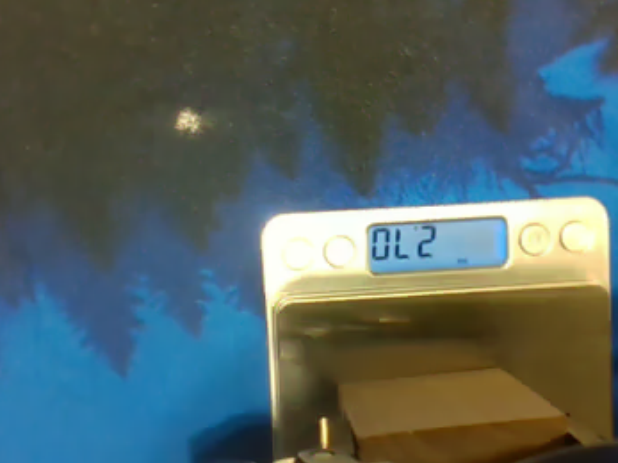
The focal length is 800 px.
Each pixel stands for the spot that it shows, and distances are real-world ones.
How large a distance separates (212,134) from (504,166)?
91 millimetres

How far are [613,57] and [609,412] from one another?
110 millimetres

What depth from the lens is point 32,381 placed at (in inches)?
9.54

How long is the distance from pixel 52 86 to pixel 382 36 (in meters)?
0.099

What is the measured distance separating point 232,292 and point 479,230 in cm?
7.8

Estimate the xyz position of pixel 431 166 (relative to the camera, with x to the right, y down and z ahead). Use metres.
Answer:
(0.038, -0.020, 0.250)

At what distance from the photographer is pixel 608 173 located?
0.255 metres

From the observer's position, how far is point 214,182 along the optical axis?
244 mm

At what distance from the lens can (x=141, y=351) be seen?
0.245 m

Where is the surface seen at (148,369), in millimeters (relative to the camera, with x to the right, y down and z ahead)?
(-49, 42, 245)

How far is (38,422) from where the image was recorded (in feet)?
0.797

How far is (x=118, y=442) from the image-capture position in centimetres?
24.6

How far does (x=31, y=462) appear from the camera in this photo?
0.244 m

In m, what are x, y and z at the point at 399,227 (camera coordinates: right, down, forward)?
(0.027, -0.001, 0.242)

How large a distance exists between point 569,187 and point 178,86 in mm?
125

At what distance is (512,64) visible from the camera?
25.1 centimetres

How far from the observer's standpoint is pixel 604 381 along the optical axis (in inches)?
9.71

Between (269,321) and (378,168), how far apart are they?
5.8 centimetres
